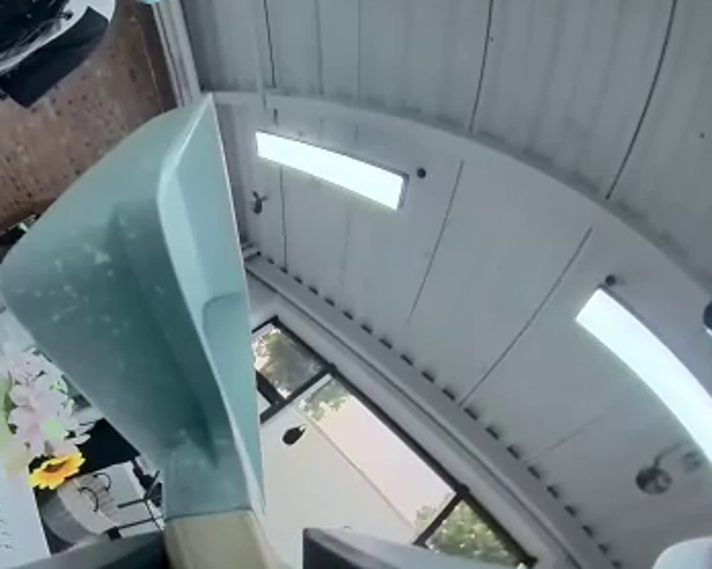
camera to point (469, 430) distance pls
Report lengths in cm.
About 249 centimetres.
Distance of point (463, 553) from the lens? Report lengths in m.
2.16 metres, roughly.
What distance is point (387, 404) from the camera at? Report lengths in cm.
Somewhere near 282 centimetres.
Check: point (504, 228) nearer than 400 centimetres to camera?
Yes.
